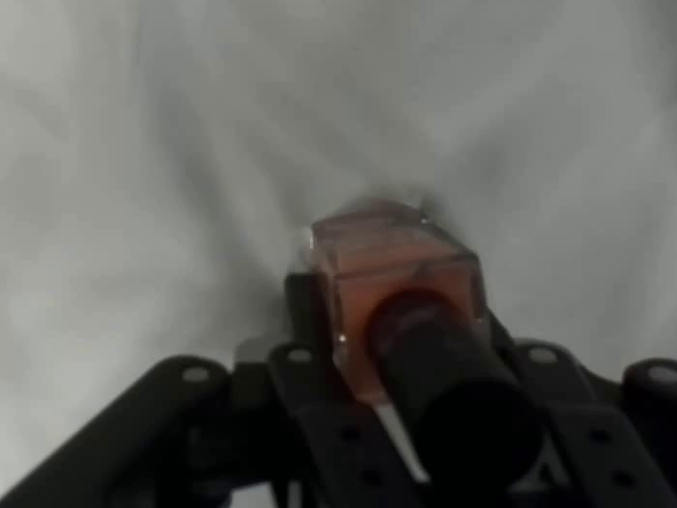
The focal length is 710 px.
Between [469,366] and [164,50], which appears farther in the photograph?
[164,50]

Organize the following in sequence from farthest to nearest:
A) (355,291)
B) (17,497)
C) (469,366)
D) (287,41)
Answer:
(287,41), (355,291), (469,366), (17,497)

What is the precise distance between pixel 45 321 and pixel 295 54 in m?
0.09

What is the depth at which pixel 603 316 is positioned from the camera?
18.7 cm

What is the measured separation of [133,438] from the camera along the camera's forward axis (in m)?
0.10

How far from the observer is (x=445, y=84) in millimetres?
165

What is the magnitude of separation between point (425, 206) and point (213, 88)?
0.06m

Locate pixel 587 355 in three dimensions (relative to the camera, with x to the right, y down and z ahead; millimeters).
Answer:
(61, 25, 189)

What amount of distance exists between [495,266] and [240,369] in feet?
0.25

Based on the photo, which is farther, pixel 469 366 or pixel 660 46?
pixel 660 46

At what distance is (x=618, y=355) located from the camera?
7.48 inches

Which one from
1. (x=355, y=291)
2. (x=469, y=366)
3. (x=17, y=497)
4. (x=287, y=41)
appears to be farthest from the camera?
(x=287, y=41)

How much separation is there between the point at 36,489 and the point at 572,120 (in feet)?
0.45

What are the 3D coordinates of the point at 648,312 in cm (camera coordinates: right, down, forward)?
(7.6, 1.4, 18.8)

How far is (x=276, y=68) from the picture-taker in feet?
0.52

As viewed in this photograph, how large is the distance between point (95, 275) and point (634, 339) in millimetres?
134

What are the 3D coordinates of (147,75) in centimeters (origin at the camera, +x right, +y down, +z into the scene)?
(-4.2, -4.0, 15.3)

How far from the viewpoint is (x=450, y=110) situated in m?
0.17

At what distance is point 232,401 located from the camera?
12.2cm

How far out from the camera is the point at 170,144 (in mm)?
157

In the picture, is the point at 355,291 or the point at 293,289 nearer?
the point at 355,291

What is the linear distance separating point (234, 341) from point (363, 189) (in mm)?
48

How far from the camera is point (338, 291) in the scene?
0.441ft
